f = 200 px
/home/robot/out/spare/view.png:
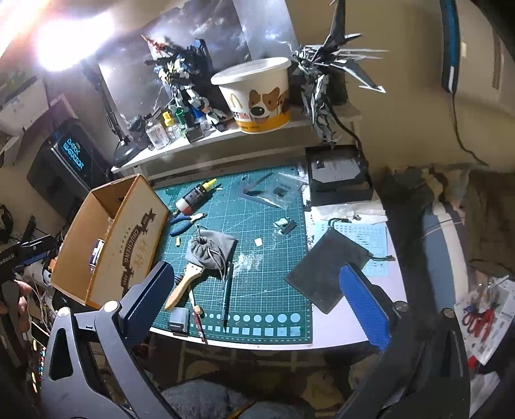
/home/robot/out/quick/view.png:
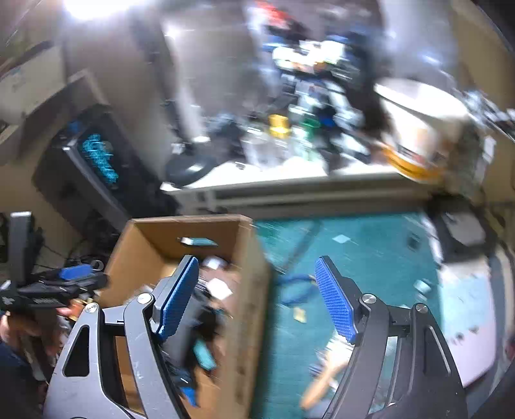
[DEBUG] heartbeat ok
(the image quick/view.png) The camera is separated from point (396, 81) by 23.5cm.
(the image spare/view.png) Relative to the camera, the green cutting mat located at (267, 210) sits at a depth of 47.4cm.
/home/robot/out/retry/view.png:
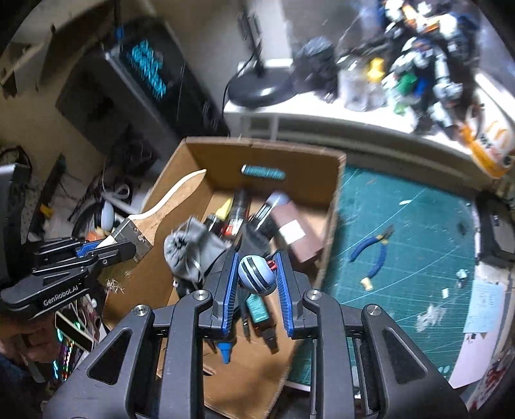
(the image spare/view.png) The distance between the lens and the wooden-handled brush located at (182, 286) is 37.0cm.
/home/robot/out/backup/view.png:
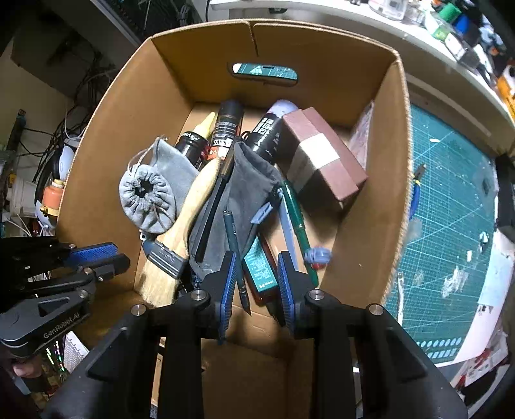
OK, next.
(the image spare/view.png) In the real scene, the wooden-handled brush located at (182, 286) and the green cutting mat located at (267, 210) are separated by 26.3cm, point to point.
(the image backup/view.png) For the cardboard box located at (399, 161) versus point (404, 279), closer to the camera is the cardboard box located at (399, 161).
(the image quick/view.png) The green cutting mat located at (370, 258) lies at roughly 34.2cm from the camera.
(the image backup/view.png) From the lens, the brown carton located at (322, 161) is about 15.4cm away.
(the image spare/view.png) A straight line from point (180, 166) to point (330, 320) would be 62.7cm long.
